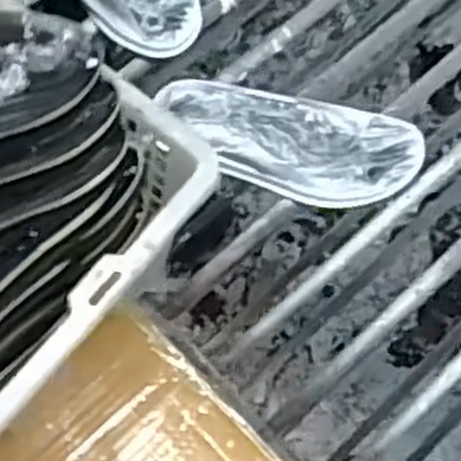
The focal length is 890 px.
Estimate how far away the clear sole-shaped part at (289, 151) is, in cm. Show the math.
Endpoints: (154, 100), (425, 153)
Physical size ~ 24.3 cm
Apparent size = sqrt((425 - 154)**2 + (153 - 100)**2) = 276 px
Depth = focal length * physical size / apparent size = 890 * 24.3 / 276 = 78.4 cm
